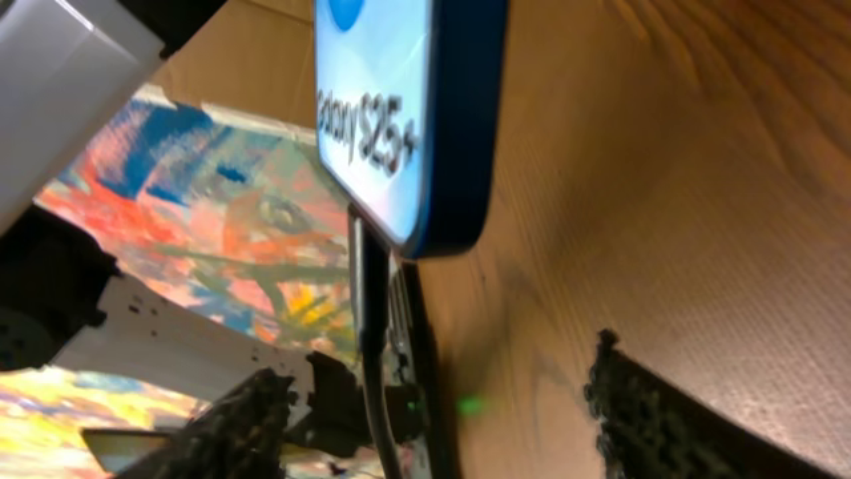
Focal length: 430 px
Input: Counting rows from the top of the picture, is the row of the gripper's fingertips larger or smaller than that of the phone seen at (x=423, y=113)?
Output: The row number is larger for the gripper's fingertips.
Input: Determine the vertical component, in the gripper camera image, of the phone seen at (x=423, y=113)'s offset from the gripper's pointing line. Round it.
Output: For the arm to point straight at the phone seen at (x=423, y=113), its up/down shift in the gripper's own frame is 6 cm up.
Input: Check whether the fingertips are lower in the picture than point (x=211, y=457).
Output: No.
